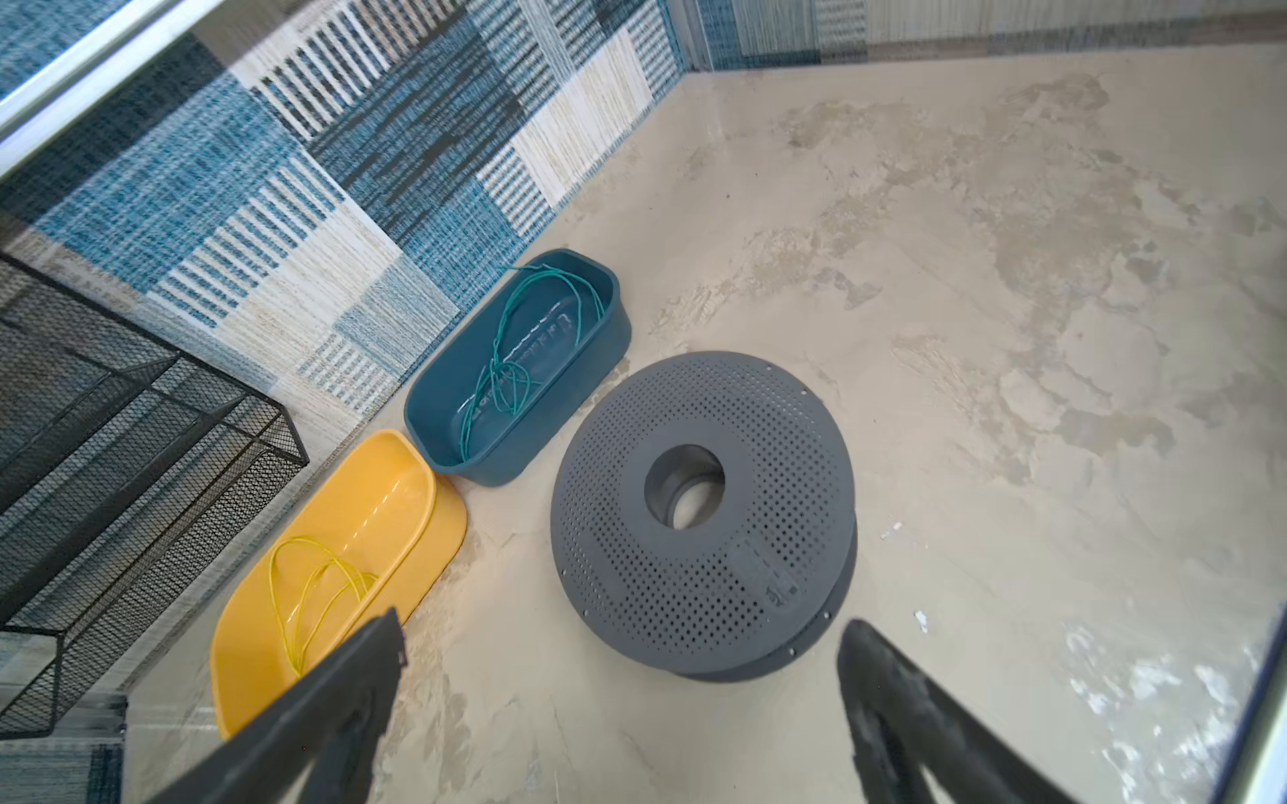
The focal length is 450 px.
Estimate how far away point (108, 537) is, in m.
0.502
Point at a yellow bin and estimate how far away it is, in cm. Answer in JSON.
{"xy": [447, 518], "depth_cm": 40.9}
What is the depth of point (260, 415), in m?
0.544
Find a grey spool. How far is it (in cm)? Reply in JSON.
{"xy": [696, 556], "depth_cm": 26.8}
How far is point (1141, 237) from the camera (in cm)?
31.7
